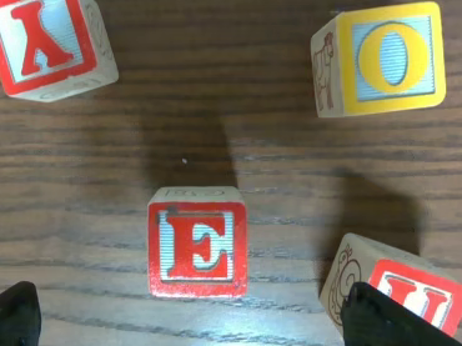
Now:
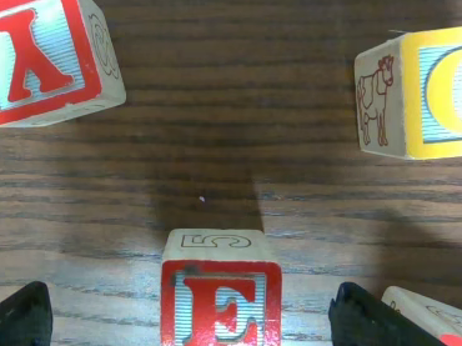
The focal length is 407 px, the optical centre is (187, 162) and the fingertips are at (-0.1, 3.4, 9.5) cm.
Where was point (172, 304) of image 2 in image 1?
[158, 239]
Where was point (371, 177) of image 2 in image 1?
[328, 140]
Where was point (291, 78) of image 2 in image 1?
[257, 56]
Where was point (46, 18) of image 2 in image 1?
[52, 7]
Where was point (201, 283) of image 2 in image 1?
[180, 221]
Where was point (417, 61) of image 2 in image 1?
[350, 35]
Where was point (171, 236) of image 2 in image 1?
[158, 191]
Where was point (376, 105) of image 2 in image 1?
[325, 75]
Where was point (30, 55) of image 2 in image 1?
[39, 37]
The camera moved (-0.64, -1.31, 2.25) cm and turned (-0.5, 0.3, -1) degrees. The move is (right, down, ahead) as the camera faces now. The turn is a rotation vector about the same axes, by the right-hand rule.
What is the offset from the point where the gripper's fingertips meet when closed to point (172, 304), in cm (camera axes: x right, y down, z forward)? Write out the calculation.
Match in image 1: (158, 239)
Lens distortion: small
With the camera's turn undone = (158, 239) rotated by (0.5, -0.3, 1) degrees = (155, 235)
Parallax in y = 235 - 304 = -69 px
Pixels from centre = 235 - 162 = 73 px
Depth = (focal length × move down - pixels from centre × move ahead) / parallax = (407 × (-1.31) - 73 × 2.25) / (-69) = (-533.17 - 164.25) / (-69) = -697.42 / (-69) = 10.1 cm
Right of the camera = (x - centre x) × depth / focal length = (172 - 187) × 10.1 / 407 = -0.4 cm
Down from the camera = (y - centre y) × depth / focal length = (304 - 162) × 10.1 / 407 = 3.5 cm
Offset = (right, down, depth) - fingertips = (-0.4, 3.5, 10.1) - (-0.1, 3.4, 9.5) = (-0.3, 0.1, 0.6) cm
If I closed now, would that point be between the fingertips? yes
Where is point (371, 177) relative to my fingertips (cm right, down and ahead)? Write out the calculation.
Match in image 1: (328, 140)
Lens distortion: small
With the camera's turn undone = (328, 140) rotated by (0.5, -0.3, 1) degrees = (326, 139)
Parallax in x = 326 - 371 = -45 px
Pixels from centre = 326 - 187 = 139 px
Depth = (focal length × move right - pixels from centre × move ahead) / parallax = (407 × (-0.64) - 139 × 2.25) / (-45) = (-260.48 - 312.75) / (-45) = -573.23 / (-45) = 12.7 cm
Right of the camera = (x - centre x) × depth / focal length = (371 - 187) × 12.7 / 407 = 5.7 cm
Down from the camera = (y - centre y) × depth / focal length = (177 - 162) × 12.7 / 407 = 0.5 cm
Offset = (right, down, depth) - fingertips = (5.7, 0.5, 12.7) - (-0.1, 3.4, 9.5) = (5.8, -2.9, 3.2) cm
If I closed now, would that point be between the fingertips? no
